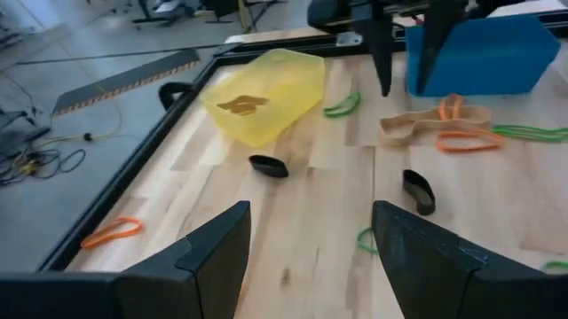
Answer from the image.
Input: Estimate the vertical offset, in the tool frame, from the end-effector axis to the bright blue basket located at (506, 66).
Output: up 1.8 inches
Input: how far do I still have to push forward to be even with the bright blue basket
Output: 12.7 inches
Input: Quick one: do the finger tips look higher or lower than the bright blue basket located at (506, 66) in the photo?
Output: lower
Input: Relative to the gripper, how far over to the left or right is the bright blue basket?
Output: right 11.6 inches
